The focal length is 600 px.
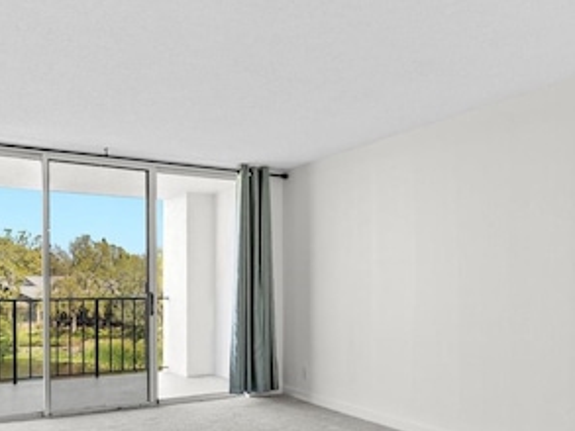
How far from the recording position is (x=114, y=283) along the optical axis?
18.8ft

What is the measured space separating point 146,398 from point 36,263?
186 centimetres

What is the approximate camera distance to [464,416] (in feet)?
13.5

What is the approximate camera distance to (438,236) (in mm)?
4462

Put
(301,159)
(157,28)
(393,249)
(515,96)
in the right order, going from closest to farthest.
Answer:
1. (157,28)
2. (515,96)
3. (393,249)
4. (301,159)

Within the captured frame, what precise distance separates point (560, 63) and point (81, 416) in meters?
4.29

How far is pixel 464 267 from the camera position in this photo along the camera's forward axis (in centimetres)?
424

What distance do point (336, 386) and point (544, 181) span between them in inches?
102

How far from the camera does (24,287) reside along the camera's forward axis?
20.5 ft

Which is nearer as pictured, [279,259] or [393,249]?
[393,249]

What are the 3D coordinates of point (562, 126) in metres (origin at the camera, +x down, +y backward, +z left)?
(-0.50, -3.75, -1.60)

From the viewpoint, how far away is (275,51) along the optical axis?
3153mm

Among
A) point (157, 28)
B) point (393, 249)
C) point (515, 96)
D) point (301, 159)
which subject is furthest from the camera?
point (301, 159)

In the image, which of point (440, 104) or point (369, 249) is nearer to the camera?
point (440, 104)

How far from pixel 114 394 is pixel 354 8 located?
4.37 metres

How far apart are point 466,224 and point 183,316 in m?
4.11

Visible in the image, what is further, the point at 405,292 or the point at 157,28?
the point at 405,292

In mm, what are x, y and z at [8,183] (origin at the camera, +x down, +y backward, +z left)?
(-321, -6044, 2856)

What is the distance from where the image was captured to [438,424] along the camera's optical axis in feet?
14.1

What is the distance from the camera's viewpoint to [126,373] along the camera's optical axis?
252 inches

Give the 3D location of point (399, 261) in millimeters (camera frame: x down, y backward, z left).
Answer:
(378, -4771, -865)

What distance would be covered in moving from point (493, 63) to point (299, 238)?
116 inches

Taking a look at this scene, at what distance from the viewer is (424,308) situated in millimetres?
4512
